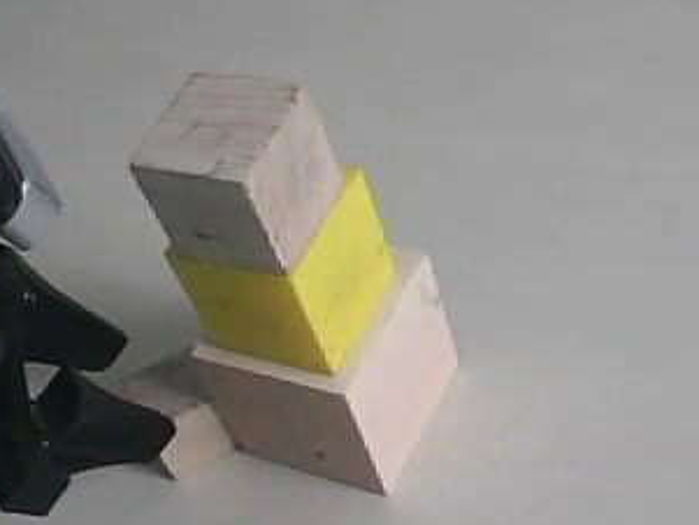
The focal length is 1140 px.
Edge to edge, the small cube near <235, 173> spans 69 millimetres.
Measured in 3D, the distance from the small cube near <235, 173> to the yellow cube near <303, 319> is 74 millimetres.
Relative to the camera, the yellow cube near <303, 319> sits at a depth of 441 millimetres.
